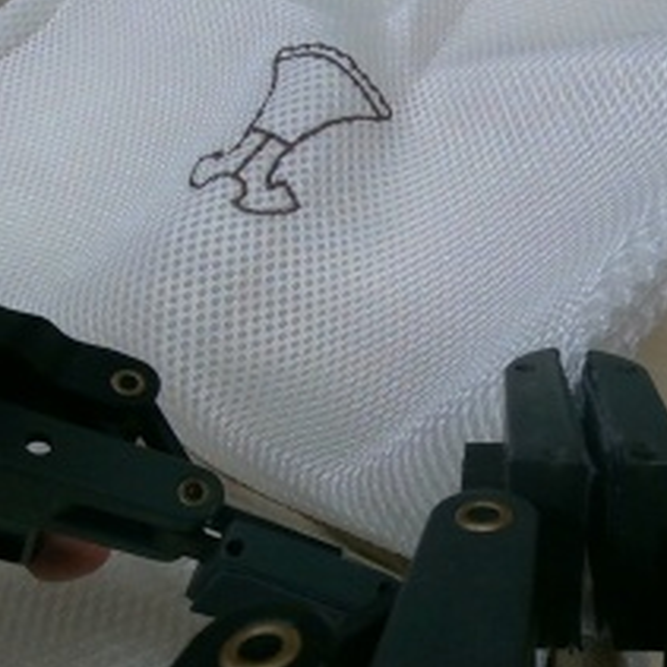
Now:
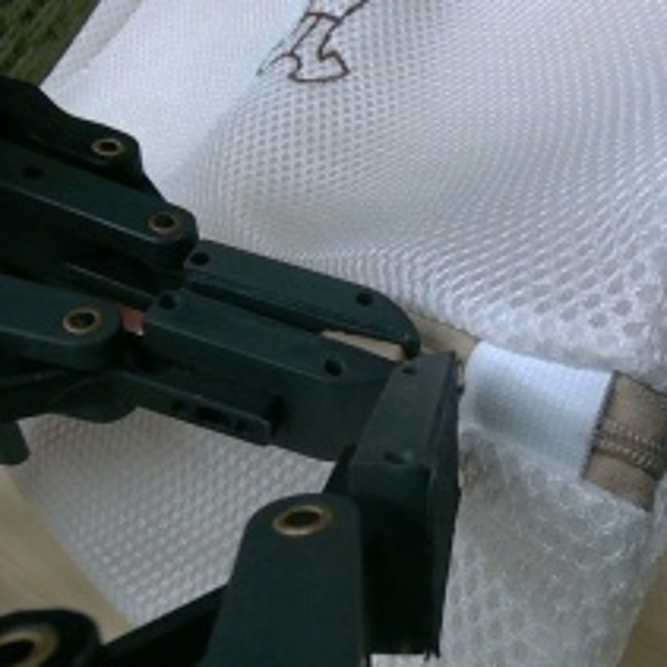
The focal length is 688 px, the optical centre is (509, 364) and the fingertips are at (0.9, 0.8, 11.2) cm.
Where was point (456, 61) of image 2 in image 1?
[411, 207]
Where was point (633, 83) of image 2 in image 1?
[582, 239]
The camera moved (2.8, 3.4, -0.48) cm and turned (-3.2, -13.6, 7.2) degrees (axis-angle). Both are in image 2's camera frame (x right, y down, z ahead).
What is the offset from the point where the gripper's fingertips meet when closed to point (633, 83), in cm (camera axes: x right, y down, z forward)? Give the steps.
Match in image 1: (582, 239)
Lens distortion: small
Without the rotation = (582, 239) rotated by (3.2, 13.6, -7.2) degrees = (736, 171)
Disparity in x = 736 - 633 = 103 px
Pixels from centre = 736 - 509 = 227 px
Depth = (focal length * move right - pixels from centre * move ahead) / disparity = (688 * 2.8 - 227 * (-0.48)) / 103 = (1926.4 - (-108.96)) / 103 = 2035.36 / 103 = 19.8 cm
Right of the camera = (x - centre x) * depth / focal length = (633 - 509) * 19.8 / 688 = 3.6 cm
Down from the camera = (y - centre y) * depth / focal length = (83 - 364) * 19.8 / 688 = -8.1 cm
From the fingertips = (right, down, depth) - fingertips = (3.6, -8.1, 19.8) - (0.9, 0.8, 11.2) = (2.7, -8.9, 8.6) cm
Between the fingers? no
